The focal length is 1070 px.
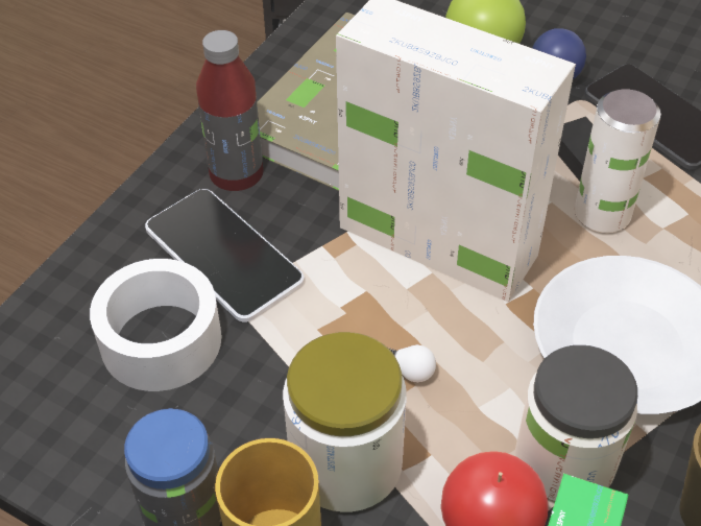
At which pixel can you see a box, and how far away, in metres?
(448,142), 0.839 metres

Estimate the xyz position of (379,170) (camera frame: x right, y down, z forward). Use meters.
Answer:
(0.024, -0.078, 0.907)

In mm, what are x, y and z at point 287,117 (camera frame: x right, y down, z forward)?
(-62, -143, 1053)

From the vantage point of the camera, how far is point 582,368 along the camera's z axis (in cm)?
76.1

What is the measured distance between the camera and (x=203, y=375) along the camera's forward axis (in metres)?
0.89

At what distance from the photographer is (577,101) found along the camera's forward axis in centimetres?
110.5

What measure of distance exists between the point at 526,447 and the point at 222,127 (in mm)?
396

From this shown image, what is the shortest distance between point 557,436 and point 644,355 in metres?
0.18

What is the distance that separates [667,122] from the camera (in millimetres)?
1073

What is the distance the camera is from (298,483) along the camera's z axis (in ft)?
2.51

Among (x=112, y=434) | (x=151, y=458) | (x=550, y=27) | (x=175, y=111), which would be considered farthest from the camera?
(x=175, y=111)

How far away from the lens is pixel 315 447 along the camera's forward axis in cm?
73.9

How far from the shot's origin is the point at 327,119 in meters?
1.05

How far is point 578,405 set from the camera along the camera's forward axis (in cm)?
74.1

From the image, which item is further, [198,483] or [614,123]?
[614,123]

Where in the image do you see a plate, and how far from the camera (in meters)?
(639, 326), 0.914 meters

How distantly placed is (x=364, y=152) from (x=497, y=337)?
0.634 ft

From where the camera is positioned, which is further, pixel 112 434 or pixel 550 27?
pixel 550 27

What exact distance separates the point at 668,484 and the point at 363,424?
0.869 feet

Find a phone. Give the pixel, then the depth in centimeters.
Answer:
[225,254], 96.4 centimeters
